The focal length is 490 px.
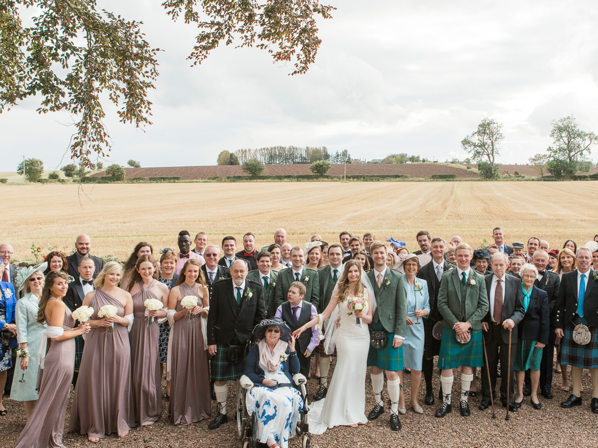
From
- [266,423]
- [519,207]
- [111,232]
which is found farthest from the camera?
[519,207]

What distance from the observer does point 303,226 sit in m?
30.2

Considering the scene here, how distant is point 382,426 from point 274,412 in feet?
5.39

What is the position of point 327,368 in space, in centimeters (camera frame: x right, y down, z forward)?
(47, 229, 782)

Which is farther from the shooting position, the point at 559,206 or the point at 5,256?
the point at 559,206

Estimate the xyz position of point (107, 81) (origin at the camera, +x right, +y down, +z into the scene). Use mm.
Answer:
(-3084, -2329, 8228)

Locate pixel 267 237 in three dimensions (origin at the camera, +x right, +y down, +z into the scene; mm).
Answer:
(-1607, 695, 26255)

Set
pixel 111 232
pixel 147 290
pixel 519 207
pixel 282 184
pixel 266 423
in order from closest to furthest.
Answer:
pixel 266 423 < pixel 147 290 < pixel 111 232 < pixel 519 207 < pixel 282 184

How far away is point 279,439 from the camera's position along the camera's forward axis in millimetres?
5621

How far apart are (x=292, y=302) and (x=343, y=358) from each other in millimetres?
1016

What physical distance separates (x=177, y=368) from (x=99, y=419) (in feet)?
3.39

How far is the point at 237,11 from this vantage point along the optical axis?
926 centimetres

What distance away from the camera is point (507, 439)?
585 centimetres

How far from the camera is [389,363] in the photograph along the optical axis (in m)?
6.62

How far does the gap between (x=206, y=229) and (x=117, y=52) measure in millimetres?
22523

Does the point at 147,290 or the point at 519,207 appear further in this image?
the point at 519,207

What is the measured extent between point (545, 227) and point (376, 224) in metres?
10.3

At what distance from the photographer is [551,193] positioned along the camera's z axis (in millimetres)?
53926

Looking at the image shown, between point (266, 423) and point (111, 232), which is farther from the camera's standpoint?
point (111, 232)

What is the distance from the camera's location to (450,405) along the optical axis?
683cm

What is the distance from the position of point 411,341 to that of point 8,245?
591 centimetres

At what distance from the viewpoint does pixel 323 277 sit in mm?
7772

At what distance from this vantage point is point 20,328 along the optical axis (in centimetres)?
640
